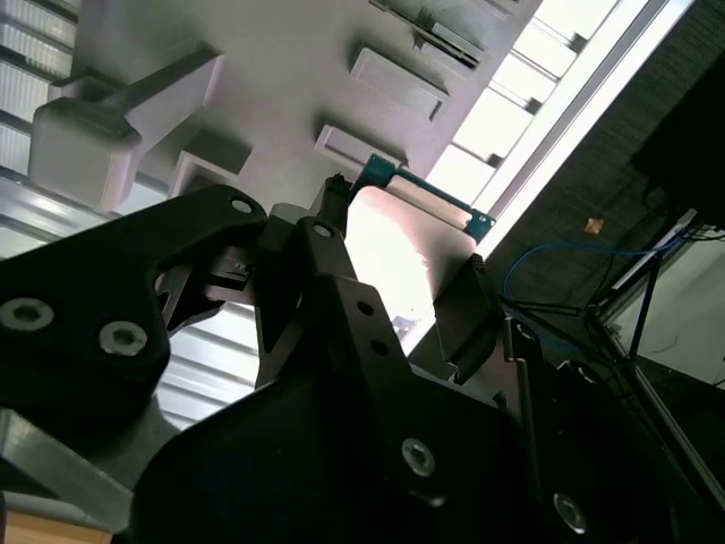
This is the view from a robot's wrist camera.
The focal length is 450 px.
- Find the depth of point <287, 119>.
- That's 27.0 cm.
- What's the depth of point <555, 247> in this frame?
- 128.3 cm.
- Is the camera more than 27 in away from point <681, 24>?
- Yes
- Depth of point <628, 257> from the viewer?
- Somewhere near 129.6 cm.
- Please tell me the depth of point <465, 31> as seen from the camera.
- The camera is 24.2 cm from point <465, 31>.
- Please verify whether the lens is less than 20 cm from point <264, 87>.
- No
